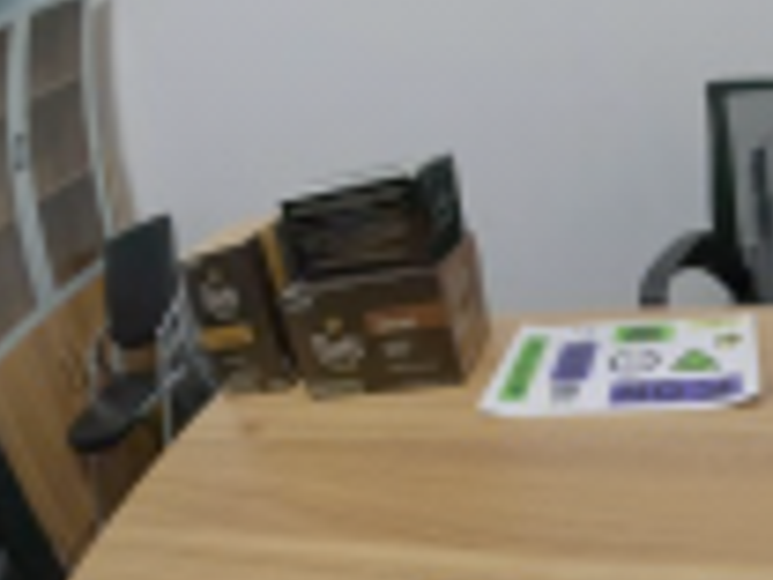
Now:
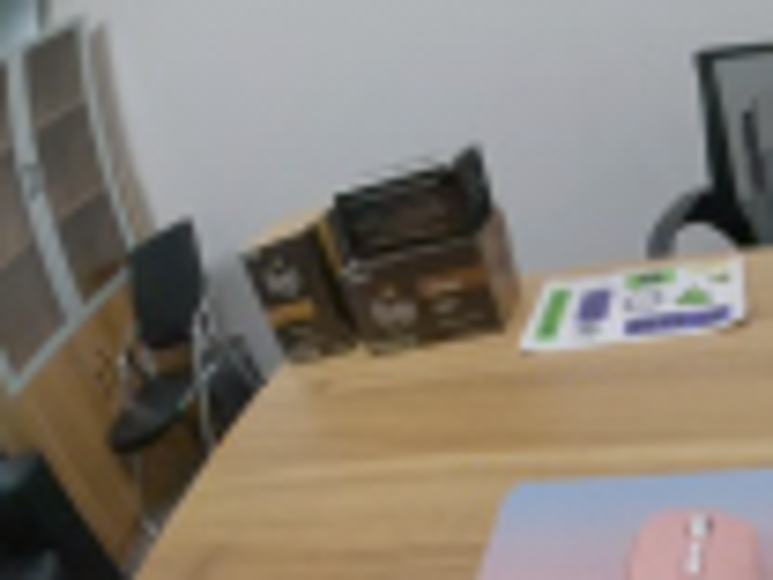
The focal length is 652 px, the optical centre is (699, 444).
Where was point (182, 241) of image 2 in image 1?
[159, 236]
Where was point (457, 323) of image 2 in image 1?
[409, 369]
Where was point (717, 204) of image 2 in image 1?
[715, 248]
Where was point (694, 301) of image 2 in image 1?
[696, 367]
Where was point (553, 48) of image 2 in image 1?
[556, 68]
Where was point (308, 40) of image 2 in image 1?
[305, 38]
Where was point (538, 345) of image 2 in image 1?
[503, 408]
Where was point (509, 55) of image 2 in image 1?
[509, 72]
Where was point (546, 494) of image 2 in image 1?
out of view
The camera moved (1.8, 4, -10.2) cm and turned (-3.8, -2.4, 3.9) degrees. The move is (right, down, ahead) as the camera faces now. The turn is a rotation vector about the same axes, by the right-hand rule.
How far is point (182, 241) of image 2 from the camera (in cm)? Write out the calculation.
Match in image 1: (159, 236)
Lens distortion: too large to triangulate
Depth: about 146.8 cm
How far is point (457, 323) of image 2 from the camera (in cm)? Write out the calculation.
Match in image 1: (409, 369)
Lens distortion: too large to triangulate
Depth: about 58.5 cm
